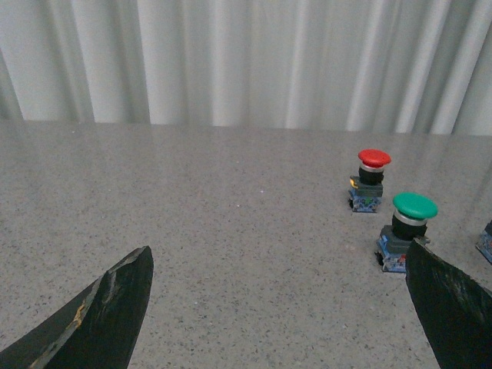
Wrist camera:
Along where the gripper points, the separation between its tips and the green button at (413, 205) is 150 mm.
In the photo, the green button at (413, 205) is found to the right of the gripper.
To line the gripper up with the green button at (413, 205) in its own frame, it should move 141 mm right and 79 mm down.
